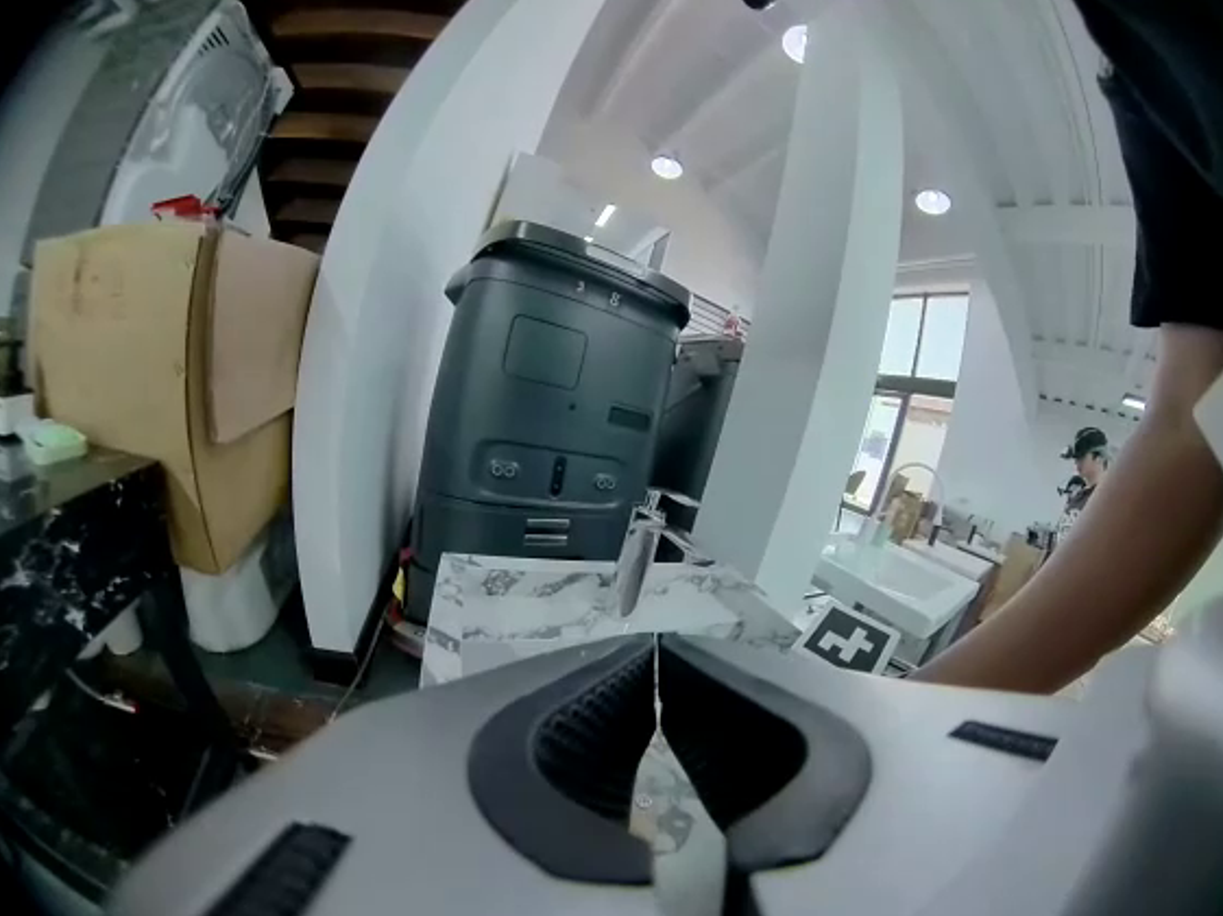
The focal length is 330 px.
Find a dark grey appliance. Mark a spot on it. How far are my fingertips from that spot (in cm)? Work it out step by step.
Where the fingertips would meet: pixel (676, 624), depth ≈ 11.0 cm
Dark grey appliance: pixel (556, 424), depth ≈ 66.9 cm
Ahead = object depth − fingertip depth = 66.9 − 11.0 = 55.9 cm
Right of the fingertips ≈ -21.0 cm
Down from the fingertips ≈ -15.5 cm
Total distance = √(ahead² + right² + down²) = √(55.9² + (-21.0)² + (-15.5)²) = 61.7 cm
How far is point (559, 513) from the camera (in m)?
0.717
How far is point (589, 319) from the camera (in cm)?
64.4
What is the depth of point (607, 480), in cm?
76.5
